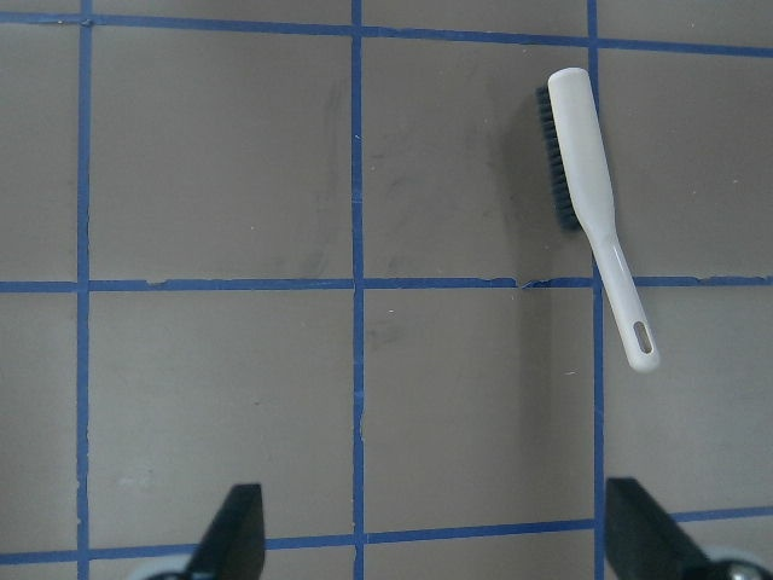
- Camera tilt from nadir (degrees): 6°
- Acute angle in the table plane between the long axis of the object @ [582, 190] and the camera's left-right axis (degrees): 77°
